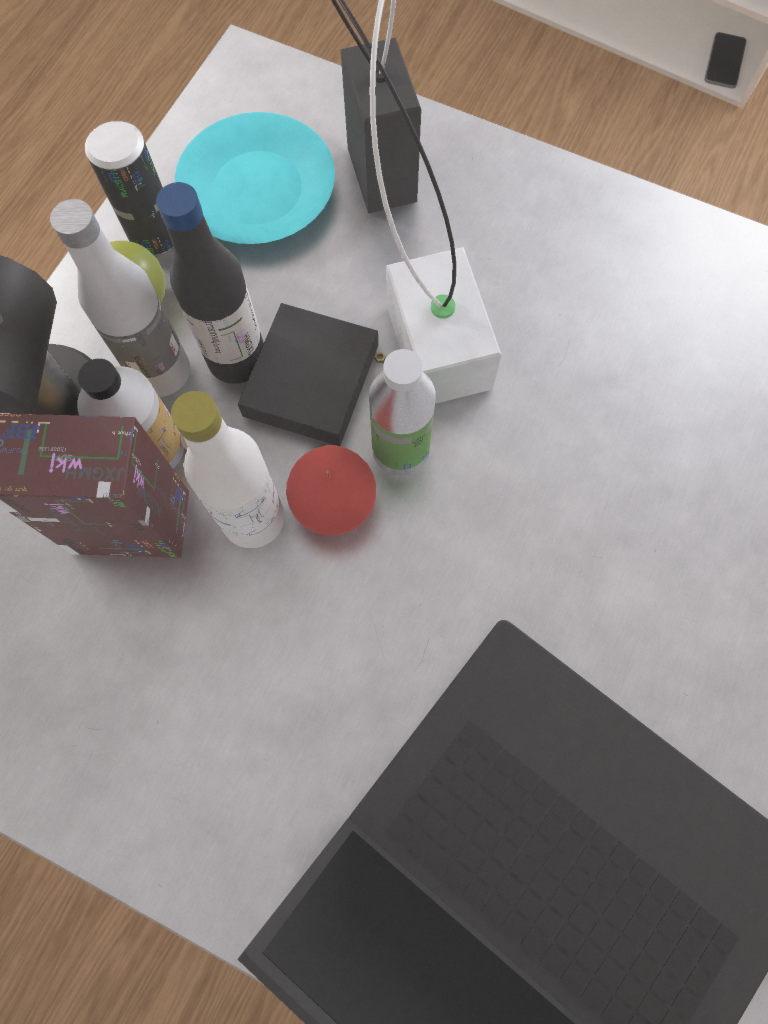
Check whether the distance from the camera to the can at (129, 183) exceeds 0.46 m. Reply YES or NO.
YES
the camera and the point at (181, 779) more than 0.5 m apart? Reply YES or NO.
YES
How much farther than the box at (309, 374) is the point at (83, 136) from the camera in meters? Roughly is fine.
approx. 0.95 m
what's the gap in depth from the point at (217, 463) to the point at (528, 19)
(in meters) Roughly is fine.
approx. 1.23 m
